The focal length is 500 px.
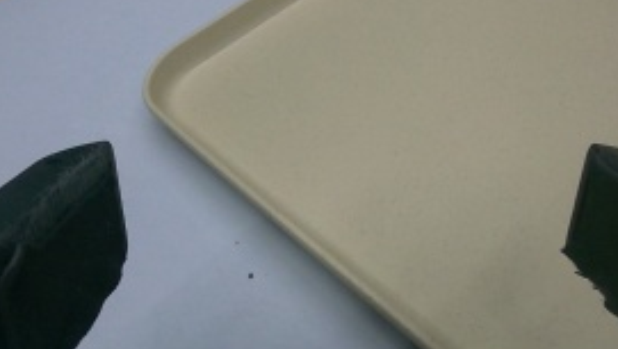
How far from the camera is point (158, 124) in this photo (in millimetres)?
224

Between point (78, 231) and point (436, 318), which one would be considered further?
point (436, 318)

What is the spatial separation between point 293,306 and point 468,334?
51mm

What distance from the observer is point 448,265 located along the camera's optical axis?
0.483 ft

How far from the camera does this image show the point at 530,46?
0.205m

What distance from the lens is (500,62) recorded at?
202mm

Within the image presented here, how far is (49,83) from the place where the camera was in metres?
0.269

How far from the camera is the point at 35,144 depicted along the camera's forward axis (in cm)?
23.3

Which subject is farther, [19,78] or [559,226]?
[19,78]

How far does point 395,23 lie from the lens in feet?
0.769

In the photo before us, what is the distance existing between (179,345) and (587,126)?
15.4cm

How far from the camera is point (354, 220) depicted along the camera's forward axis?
6.50 inches

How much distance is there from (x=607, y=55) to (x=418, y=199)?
10.1 centimetres

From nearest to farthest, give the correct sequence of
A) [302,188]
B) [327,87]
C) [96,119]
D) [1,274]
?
1. [1,274]
2. [302,188]
3. [327,87]
4. [96,119]

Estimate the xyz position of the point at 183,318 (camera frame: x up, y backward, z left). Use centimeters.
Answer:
(-4.5, -15.5, 3.9)

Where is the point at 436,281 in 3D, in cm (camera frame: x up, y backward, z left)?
(-3.2, -14.5, -3.8)

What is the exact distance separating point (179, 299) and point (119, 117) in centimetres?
11.1

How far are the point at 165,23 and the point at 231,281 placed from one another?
18.5 centimetres

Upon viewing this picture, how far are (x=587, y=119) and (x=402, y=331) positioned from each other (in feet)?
0.345

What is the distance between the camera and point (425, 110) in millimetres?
193

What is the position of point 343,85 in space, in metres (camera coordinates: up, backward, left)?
(0.038, -0.212, -0.015)

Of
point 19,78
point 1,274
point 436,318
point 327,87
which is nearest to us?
point 1,274

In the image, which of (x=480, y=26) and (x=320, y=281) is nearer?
(x=320, y=281)
